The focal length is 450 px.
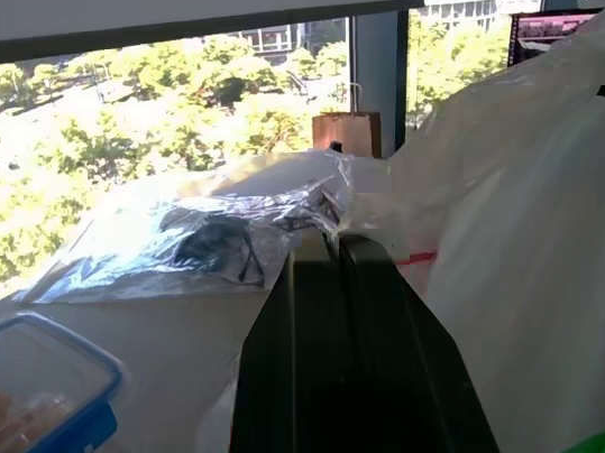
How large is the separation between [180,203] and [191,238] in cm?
11.9

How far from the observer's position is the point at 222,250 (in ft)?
1.601

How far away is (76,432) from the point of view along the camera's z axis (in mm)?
246

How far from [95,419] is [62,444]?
0.022 metres

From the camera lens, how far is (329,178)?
0.624 metres

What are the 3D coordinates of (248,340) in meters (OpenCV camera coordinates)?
(-0.009, 0.018, 0.071)

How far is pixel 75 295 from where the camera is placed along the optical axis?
445 millimetres

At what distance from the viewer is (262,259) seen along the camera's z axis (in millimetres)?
474

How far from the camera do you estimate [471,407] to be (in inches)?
2.39

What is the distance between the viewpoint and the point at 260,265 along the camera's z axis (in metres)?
0.470

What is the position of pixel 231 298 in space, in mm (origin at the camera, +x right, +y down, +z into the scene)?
(-70, 72, 443)

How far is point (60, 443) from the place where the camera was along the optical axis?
9.30 inches

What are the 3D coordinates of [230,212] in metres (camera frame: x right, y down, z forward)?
(-0.088, -0.018, 0.543)

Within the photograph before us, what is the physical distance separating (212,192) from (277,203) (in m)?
0.132

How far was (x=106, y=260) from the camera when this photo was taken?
1.656 feet

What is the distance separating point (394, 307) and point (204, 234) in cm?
46.3
